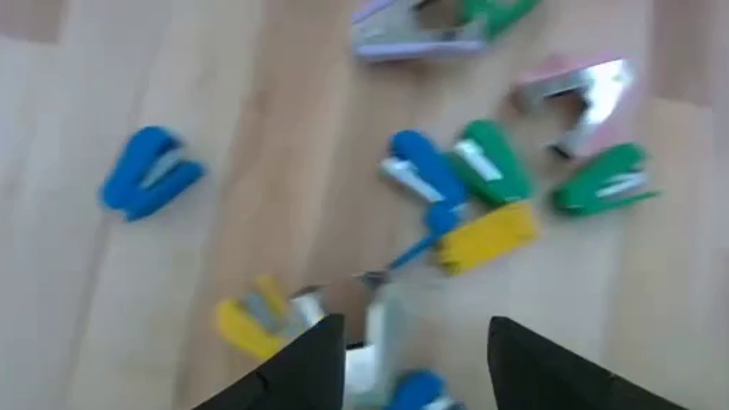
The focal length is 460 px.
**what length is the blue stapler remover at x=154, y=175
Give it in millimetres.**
It comes to about 38 millimetres.

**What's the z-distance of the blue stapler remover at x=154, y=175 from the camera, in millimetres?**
Somewhere near 186 millimetres.

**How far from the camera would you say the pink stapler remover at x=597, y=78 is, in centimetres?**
19.2 centimetres or so.

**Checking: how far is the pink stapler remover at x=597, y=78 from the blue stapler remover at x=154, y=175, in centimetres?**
I'd say 18.9 centimetres.

